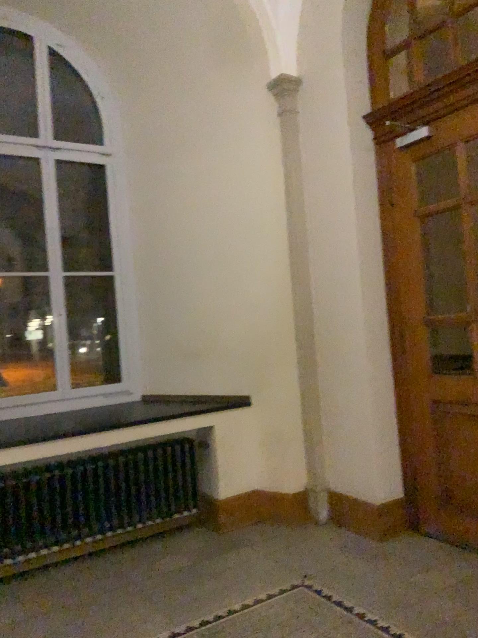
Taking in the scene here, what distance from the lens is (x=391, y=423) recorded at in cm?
367

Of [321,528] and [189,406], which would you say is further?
[189,406]

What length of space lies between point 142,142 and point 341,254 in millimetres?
2118

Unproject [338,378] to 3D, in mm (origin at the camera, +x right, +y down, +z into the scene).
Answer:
(722, 478, 3826)

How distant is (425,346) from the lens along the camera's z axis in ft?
11.4

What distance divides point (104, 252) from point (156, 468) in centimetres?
196

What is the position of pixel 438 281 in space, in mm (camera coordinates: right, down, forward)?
(1289, -196, 3436)

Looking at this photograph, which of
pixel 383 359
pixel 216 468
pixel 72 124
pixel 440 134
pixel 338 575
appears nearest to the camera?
pixel 338 575

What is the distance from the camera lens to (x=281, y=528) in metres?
3.77

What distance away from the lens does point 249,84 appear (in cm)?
409

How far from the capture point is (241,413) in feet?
13.2

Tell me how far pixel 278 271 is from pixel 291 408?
1.02 m

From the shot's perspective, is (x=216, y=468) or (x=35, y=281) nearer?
(x=216, y=468)

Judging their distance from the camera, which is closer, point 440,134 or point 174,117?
point 440,134

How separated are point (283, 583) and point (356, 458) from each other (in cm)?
108

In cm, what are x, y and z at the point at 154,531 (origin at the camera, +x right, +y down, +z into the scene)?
(-59, 155, 379)

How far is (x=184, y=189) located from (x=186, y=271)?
2.24ft

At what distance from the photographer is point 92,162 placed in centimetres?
460

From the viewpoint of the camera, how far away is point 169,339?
455 cm

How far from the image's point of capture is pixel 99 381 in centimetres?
457

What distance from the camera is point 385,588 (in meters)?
2.85

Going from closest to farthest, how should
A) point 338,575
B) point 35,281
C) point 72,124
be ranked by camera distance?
1. point 338,575
2. point 35,281
3. point 72,124

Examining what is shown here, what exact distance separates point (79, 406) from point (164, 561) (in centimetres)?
152
